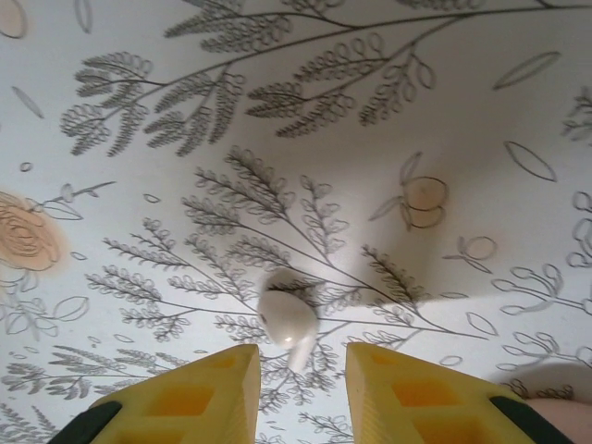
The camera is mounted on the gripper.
The fingertips would draw level with the tiny white plastic earbud at (x=290, y=323) after a forward move of 1.2 centimeters.
To aim the arm at the tiny white plastic earbud at (x=290, y=323), jog it 0.3 centimeters left and 0.2 centimeters up.
